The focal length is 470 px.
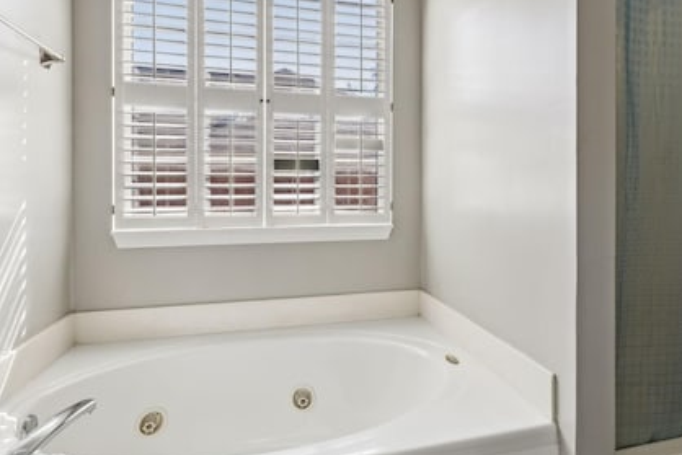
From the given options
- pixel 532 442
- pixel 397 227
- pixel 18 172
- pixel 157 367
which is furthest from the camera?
pixel 397 227

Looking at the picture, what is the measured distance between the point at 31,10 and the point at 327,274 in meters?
1.50

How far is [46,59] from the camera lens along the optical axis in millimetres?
1721

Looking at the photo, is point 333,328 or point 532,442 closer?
point 532,442

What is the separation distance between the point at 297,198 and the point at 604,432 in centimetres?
148

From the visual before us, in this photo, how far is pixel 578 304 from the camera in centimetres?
117

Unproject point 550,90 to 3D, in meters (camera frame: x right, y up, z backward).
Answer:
(0.59, 0.38, -1.24)

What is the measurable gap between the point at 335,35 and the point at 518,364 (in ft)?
5.29

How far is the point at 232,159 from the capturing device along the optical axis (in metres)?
2.13

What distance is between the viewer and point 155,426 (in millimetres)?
1920

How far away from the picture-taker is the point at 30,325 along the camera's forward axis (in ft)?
5.80

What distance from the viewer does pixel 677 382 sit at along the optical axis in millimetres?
1759

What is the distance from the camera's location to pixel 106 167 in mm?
2064

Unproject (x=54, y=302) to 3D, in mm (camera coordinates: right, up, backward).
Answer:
(-1063, -271, -1953)

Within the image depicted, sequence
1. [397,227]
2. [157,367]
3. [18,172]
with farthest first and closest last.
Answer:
[397,227], [157,367], [18,172]

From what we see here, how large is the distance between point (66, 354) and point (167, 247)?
53cm

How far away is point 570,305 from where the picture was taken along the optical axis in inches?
47.0

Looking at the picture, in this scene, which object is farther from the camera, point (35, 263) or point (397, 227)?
point (397, 227)

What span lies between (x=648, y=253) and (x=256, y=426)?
5.46ft

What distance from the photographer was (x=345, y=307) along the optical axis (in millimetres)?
2292

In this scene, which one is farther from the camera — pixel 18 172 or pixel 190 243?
pixel 190 243

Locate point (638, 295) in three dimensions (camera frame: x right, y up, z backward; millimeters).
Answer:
(1120, -256, -1696)

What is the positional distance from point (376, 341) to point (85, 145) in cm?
144
